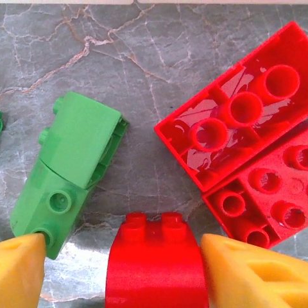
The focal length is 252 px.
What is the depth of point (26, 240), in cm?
8.2
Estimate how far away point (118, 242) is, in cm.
8.9
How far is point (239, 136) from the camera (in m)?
0.11
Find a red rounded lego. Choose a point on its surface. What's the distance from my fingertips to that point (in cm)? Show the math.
Where the fingertips would meet: at (124, 246), depth ≈ 9.3 cm
Red rounded lego: at (156, 263), depth ≈ 8.1 cm
Forward = object depth - fingertip depth = 8.1 - 9.3 = -1.2 cm
Right of the fingertips ≈ 1.0 cm
Down from the fingertips ≈ 0.1 cm
Total distance = √(forward² + right² + down²) = √((-1.2)² + 1.0² + 0.1²) = 1.6 cm
